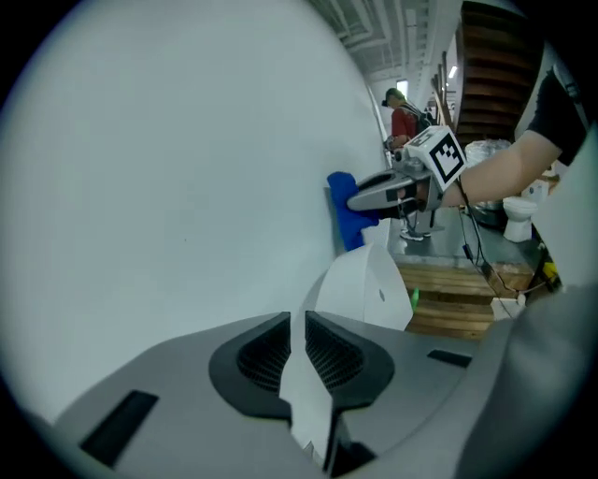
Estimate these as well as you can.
* **greater camera distance (the point at x=239, y=117, the point at x=397, y=190):** The point at x=397, y=190.
* **camera range to the point at x=285, y=297:** 18.3 cm.
* **camera range to the point at x=177, y=248:** 8.7 cm.
* **depth reading for the point at x=268, y=184:** 15.5 cm.
* **the point at x=390, y=172 depth:** 20.6 cm.
* **lens-to-point at x=361, y=224 distance:** 22.6 cm.
